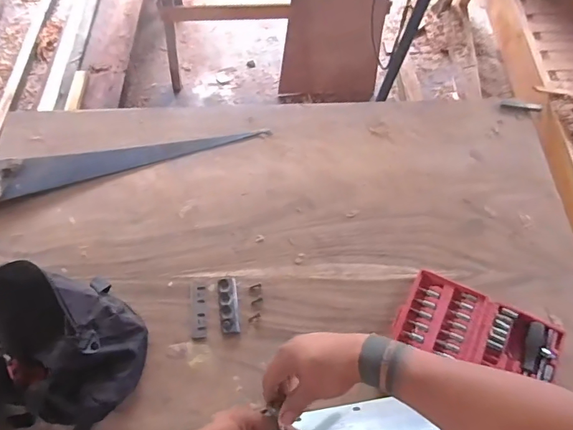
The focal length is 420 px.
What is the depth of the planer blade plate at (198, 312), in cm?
78.6
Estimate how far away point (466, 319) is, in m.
0.728
